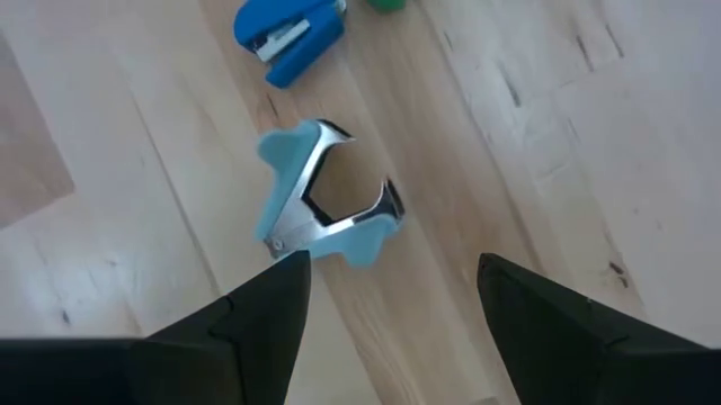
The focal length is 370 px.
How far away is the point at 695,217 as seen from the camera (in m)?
0.12

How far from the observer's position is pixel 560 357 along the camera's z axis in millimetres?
67

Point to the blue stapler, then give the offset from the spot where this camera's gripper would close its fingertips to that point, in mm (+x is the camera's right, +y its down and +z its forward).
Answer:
(291,41), offset (-35, -76, 18)

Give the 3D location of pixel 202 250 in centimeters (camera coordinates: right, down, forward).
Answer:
(-6.7, 1.9, 15.3)

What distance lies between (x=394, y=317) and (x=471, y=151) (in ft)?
0.23

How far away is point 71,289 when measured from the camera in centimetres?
16.5

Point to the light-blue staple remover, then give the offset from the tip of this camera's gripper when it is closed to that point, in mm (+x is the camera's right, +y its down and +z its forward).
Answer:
(295,218), offset (-34, -14, 21)

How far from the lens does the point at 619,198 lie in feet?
0.42

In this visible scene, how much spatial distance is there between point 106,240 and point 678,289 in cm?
22.7

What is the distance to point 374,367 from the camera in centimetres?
14.6

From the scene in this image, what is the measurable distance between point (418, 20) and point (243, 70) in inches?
2.75

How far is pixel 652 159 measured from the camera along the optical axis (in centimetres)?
12.5

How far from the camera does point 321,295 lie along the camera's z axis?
0.482ft

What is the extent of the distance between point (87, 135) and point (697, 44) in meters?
0.23

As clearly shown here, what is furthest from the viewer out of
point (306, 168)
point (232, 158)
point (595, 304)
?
point (232, 158)

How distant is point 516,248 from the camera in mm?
134

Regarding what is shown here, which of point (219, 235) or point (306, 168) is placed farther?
point (219, 235)

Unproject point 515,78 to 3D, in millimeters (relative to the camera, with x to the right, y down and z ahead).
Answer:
(55, -45, 130)
